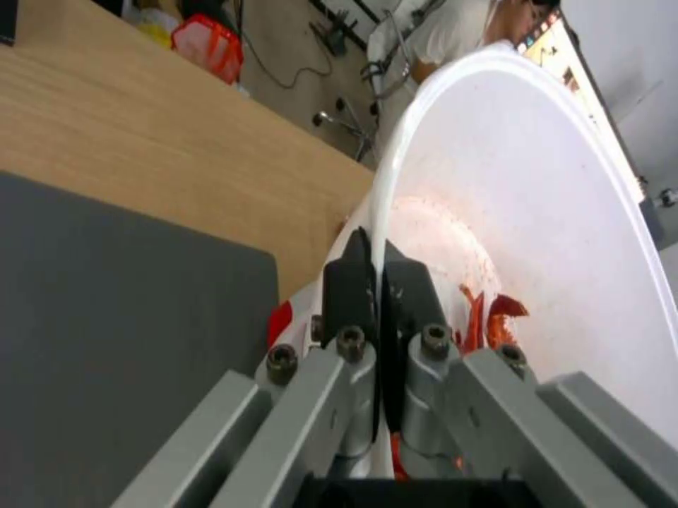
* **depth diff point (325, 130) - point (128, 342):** 196.2 cm
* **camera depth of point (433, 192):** 22.3 cm
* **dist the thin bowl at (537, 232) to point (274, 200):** 45.0 cm
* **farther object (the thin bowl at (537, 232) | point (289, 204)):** point (289, 204)
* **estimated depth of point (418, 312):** 10.6 cm
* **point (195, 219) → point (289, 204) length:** 18.9 cm
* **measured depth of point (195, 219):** 47.8 cm
